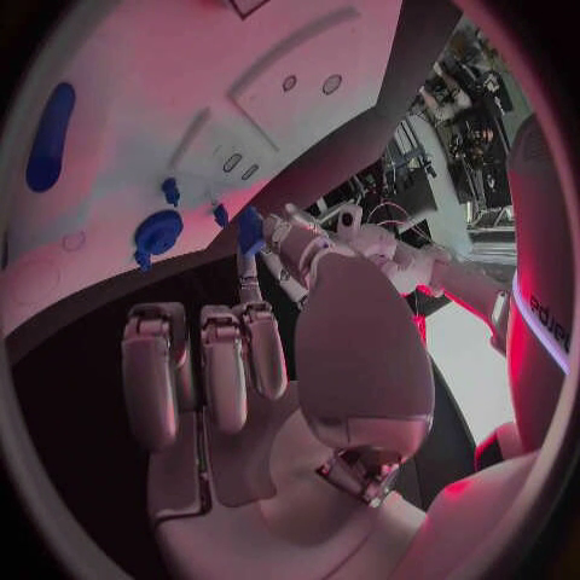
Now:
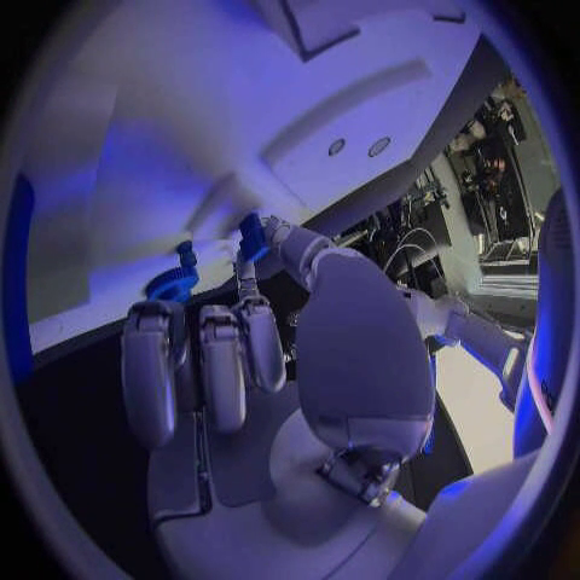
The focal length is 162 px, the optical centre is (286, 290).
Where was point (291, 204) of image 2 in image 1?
[261, 146]
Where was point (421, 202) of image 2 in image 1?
[405, 168]
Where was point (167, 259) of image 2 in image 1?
[152, 199]
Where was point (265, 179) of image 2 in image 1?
[233, 116]
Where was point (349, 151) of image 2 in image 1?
[303, 87]
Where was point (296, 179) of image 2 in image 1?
[260, 114]
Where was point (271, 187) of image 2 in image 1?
[239, 125]
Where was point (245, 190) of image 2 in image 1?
[217, 124]
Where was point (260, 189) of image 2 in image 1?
[230, 125]
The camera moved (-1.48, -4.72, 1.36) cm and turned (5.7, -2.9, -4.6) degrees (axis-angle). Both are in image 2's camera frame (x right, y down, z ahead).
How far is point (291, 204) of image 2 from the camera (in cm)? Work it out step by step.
In image 1: (261, 146)
Lens distortion: too large to triangulate
Depth by eye ≈ 15.4 cm
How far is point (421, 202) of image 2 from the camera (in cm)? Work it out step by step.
In image 1: (405, 168)
Lens distortion: too large to triangulate
Depth by eye ≈ 102.0 cm
